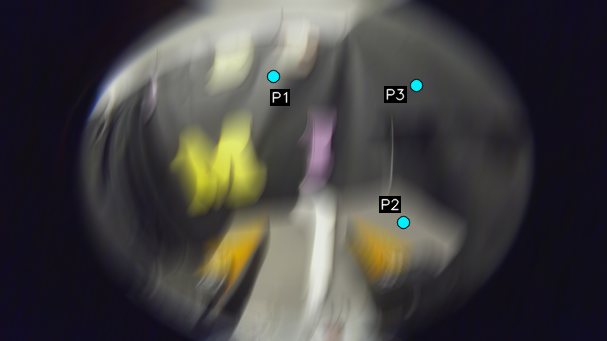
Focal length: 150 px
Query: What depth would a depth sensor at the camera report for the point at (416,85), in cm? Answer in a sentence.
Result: It's roughly 30.2 centimetres from the lens.
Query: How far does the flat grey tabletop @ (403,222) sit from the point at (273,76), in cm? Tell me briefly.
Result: 75.9 centimetres
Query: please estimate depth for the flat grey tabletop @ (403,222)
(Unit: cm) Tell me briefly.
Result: Maybe 28.6 centimetres.
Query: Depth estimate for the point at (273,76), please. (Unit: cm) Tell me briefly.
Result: 52.9 centimetres from the camera.
